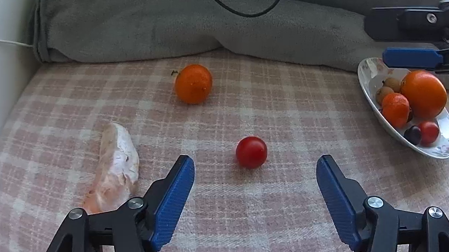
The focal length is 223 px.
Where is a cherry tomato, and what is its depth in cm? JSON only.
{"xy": [252, 152], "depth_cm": 16.0}
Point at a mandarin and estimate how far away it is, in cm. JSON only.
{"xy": [193, 83], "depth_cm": 18.7}
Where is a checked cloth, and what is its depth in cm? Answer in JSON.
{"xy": [260, 239], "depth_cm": 13.0}
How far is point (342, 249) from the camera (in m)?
0.130
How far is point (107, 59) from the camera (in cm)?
21.2
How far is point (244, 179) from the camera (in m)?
0.162
